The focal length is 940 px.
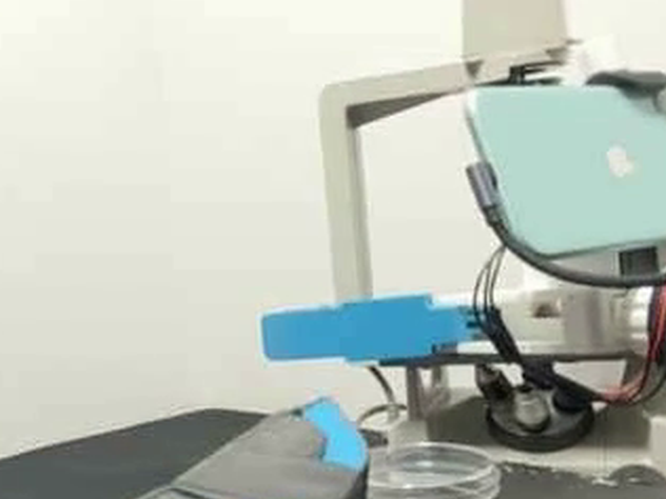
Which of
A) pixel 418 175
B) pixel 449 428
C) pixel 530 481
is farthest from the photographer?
pixel 418 175

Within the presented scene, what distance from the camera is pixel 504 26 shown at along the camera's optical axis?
0.681 m

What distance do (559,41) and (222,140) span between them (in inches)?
24.07

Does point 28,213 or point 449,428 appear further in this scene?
point 28,213

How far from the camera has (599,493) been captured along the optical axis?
49.0cm

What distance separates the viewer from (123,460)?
994 mm

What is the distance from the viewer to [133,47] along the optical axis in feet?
4.094

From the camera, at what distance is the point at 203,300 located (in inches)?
49.66

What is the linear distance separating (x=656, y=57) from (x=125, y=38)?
2.168ft

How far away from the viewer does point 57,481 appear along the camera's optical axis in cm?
92.7

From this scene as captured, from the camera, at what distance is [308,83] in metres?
1.122

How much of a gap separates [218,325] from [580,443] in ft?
2.164

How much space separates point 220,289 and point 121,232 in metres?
0.151

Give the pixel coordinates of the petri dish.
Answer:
[435, 481]

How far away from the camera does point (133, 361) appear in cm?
120.8

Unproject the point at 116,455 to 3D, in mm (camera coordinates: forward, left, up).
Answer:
(1017, 240, -231)

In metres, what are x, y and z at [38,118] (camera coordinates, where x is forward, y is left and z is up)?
(1.126, 0.357, 0.160)

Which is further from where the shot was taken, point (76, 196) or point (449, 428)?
point (76, 196)
